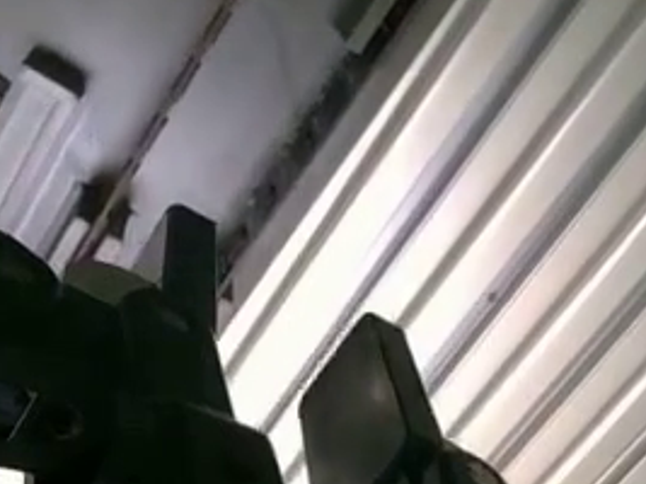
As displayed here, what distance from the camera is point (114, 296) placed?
0.390 ft

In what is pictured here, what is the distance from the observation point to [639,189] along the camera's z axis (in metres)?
0.298

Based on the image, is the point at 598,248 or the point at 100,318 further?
the point at 598,248

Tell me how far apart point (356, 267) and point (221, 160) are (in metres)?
0.056

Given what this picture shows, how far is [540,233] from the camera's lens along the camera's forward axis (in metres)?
0.301

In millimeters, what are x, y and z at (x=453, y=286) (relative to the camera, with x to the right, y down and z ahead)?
(41, 15, 305)

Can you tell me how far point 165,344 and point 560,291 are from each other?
223 millimetres

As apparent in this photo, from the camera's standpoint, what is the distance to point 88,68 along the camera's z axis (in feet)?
0.852

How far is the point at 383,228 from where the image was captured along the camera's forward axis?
29.5cm

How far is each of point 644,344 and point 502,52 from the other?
0.363 feet

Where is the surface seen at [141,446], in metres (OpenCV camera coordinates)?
(-0.017, 0.020, 0.090)

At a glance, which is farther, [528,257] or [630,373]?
[630,373]

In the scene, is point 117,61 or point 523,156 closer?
point 117,61

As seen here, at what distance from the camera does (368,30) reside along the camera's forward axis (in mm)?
243

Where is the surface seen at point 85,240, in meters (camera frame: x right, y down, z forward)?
(-0.067, 0.000, 0.266)

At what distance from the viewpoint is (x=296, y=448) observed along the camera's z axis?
0.323 metres

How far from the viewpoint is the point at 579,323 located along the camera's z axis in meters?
0.315

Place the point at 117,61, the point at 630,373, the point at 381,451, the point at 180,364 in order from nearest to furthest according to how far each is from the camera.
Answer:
the point at 180,364
the point at 381,451
the point at 117,61
the point at 630,373

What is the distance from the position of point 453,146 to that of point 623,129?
49 mm

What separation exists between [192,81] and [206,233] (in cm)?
13.0

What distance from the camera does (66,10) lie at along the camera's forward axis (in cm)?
25.4

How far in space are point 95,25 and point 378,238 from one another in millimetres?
104

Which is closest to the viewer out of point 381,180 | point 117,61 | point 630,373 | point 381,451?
point 381,451
